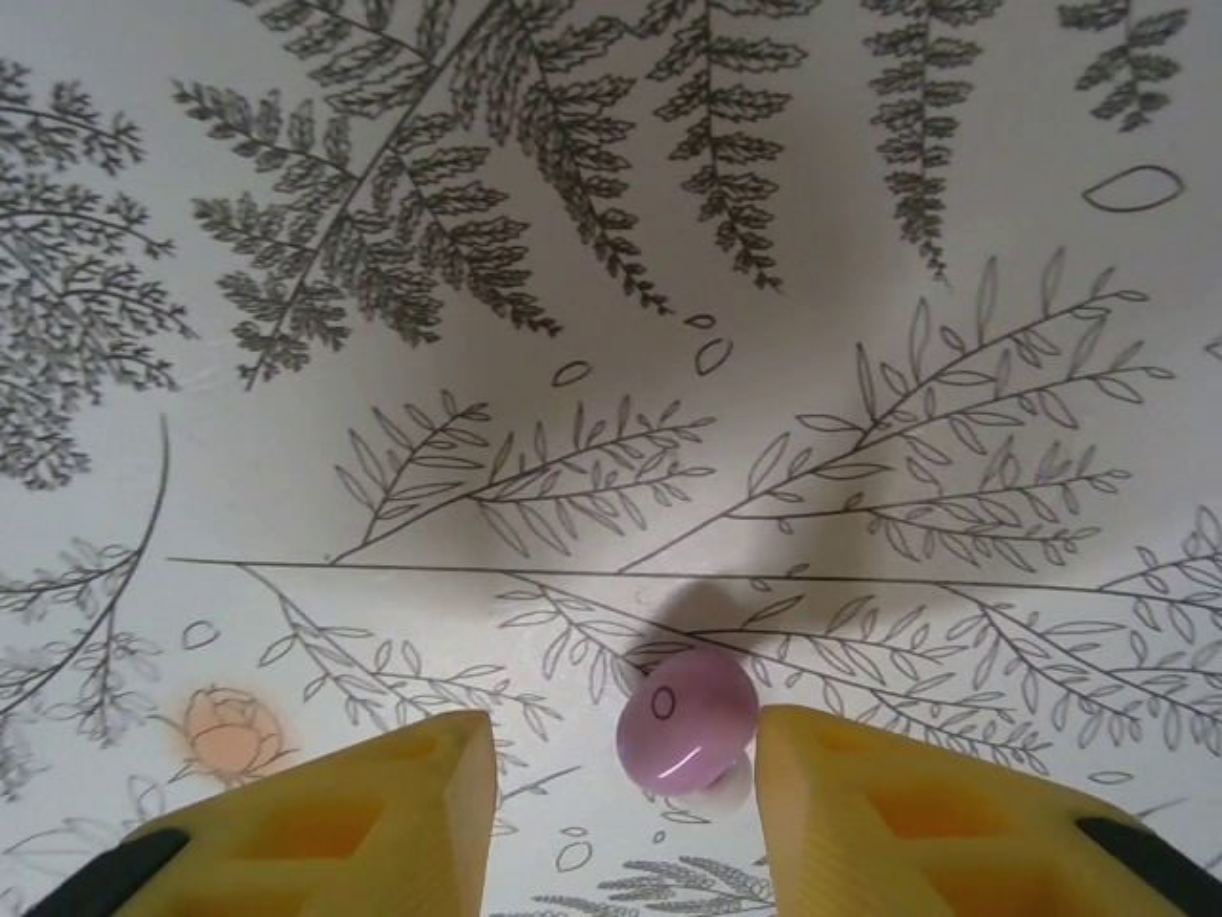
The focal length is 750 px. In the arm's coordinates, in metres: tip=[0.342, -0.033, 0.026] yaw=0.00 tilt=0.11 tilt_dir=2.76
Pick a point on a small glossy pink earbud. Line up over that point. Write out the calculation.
Small glossy pink earbud: at (690, 721)
Spot straight below the gripper: (630, 699)
Error right in the picture: about 0.008 m
Error up in the picture: about 0.000 m
Picture right, in the arm's axes = (cos(yaw), sin(yaw)) = (cos(0.00), sin(0.00)) = (1.000, 0.000)
Picture up, in the arm's axes = (-sin(yaw), cos(yaw)) = (0.000, 1.000)
Move = error right * picture right + error up * picture up = 0.008 * (1.000, 0.000) + 0.000 * (0.000, 1.000) = (0.008, 0.000) m
New position = tip + move = (0.342, -0.033) + (0.008, 0.000) = (0.350, -0.033) m
Length of the move = sqrt(0.008^2 + 0.000^2) = 0.008 m
Lined up before moving (within 0.02 m)? 0.008 < 0.02, so yes
